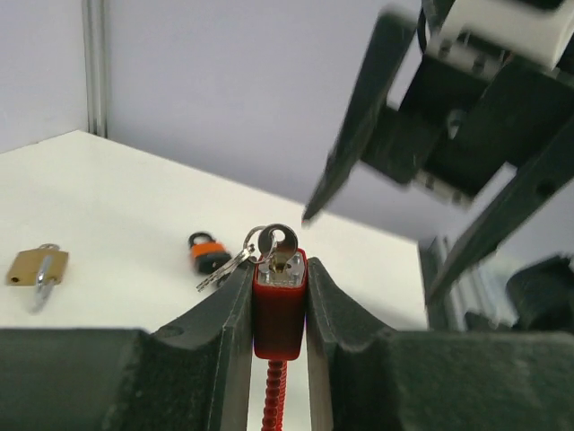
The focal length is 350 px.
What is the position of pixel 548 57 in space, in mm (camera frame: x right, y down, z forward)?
(124, -78, 165)

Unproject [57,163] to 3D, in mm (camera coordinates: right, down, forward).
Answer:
(-385, -93, 575)

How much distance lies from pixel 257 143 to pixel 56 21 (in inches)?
15.34

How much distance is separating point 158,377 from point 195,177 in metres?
0.63

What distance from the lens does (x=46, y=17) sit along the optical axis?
22.01 inches

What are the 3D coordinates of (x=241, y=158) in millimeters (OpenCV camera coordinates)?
(-96, -123, 703)

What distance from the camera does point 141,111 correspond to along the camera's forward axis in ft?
2.33

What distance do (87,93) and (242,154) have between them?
33.5cm

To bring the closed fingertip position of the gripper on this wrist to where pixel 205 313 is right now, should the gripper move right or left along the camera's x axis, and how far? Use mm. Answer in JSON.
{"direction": "left", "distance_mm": 17}

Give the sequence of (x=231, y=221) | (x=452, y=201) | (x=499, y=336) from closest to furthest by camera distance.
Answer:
(x=499, y=336) → (x=452, y=201) → (x=231, y=221)

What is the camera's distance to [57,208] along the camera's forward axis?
47.8 cm

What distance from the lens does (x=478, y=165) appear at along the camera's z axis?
0.682 feet

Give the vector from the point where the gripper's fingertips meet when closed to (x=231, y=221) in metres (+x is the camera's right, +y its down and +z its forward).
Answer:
(-0.087, -0.016, 0.404)

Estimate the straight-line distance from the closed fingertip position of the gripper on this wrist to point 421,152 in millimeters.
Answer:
126

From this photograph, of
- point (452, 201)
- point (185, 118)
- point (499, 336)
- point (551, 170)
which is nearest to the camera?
point (499, 336)

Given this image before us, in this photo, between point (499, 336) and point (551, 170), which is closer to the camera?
point (499, 336)

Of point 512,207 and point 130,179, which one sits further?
point 130,179

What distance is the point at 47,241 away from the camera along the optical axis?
420 mm

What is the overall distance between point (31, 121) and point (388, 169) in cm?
63.9

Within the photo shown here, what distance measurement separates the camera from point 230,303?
94mm

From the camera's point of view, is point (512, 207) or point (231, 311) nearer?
point (231, 311)

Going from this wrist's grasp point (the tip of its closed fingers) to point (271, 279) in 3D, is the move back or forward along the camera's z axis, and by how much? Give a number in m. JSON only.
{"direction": "back", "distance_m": 0.029}

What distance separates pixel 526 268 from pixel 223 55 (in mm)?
567

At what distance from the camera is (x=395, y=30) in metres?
0.18

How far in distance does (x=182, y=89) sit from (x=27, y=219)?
1.183 feet

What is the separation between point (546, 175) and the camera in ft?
0.55

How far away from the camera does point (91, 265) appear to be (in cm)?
40.5
